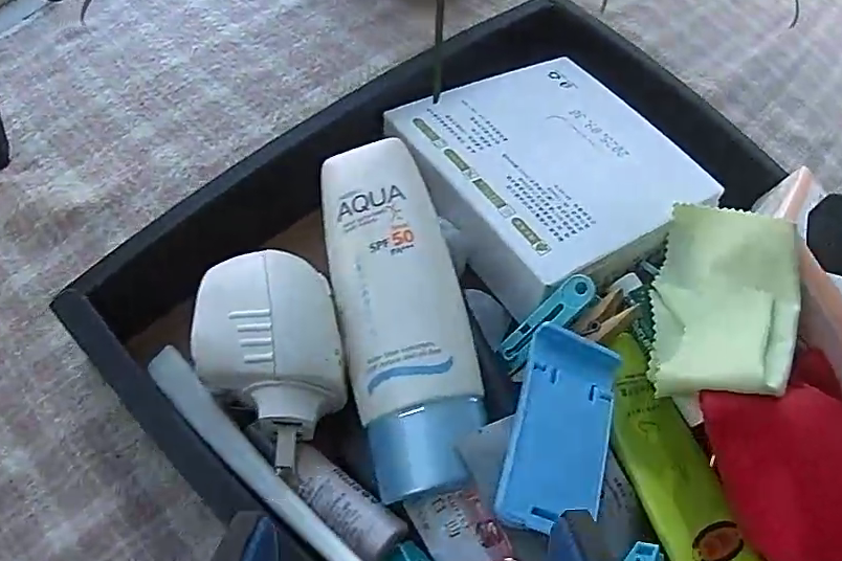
Query: Would a gripper starting at the right edge of the image have less or more risk of hitting the black tray at (x=174, y=265) than one at the left edge?
Result: less
Query: If you guide a person facing the camera toward the black tray at (x=174, y=265) by clock directions, with 12 straight ahead, is it closer to 9 o'clock or 3 o'clock?
Result: 3 o'clock
Query: Of the two upright gridlines in a rule-of-thirds overlay, which one, left or right, is closer to the light green cloth at (x=722, y=305)?
Result: right
